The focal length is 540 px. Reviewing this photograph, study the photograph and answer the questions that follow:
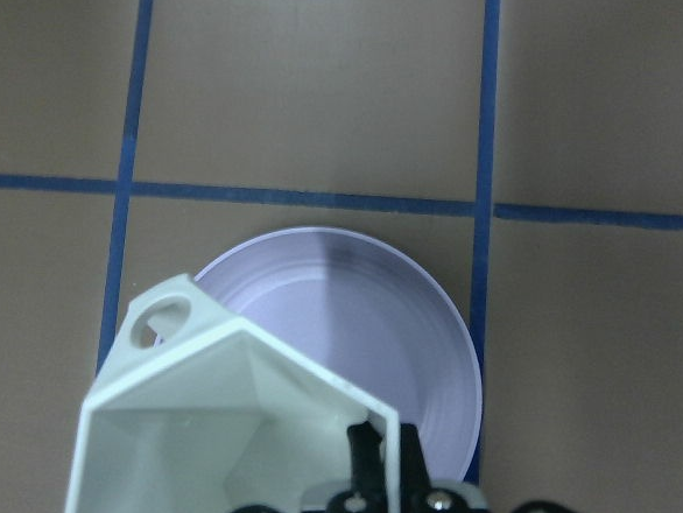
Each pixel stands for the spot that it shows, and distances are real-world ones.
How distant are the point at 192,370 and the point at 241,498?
0.177ft

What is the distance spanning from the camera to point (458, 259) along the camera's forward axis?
1.126 ft

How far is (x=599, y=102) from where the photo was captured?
13.62 inches

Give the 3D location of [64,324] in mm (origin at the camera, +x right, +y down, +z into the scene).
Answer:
(-182, 45, 358)

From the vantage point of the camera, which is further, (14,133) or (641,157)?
(14,133)

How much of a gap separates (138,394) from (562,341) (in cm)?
26.1

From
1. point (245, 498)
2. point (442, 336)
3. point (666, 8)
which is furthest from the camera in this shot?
point (666, 8)

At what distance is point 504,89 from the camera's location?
35.0 centimetres

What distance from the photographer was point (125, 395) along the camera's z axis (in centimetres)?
16.6

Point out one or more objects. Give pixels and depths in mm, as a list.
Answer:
- open cup (205, 443): 185 mm
- plate (402, 314): 332 mm

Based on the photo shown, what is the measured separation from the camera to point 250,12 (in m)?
0.366

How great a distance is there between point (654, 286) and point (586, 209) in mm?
63

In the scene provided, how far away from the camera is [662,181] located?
0.340m

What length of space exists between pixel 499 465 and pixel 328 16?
1.019 feet

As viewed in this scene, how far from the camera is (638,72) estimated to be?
34.6cm

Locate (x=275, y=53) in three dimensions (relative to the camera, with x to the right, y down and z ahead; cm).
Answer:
(-4.4, -13.7, 36.2)

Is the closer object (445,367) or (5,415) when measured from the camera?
(445,367)

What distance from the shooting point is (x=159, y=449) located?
0.169 m
